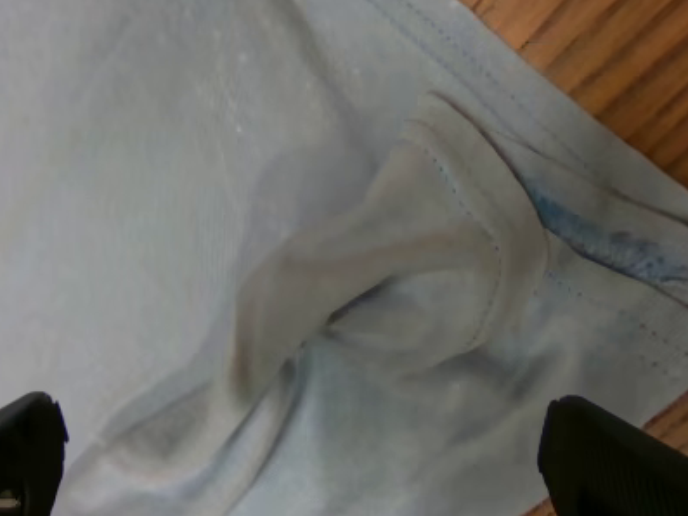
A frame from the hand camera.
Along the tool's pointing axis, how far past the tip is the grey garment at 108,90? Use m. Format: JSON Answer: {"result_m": 0.124}
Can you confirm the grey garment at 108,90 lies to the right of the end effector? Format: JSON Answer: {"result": false}
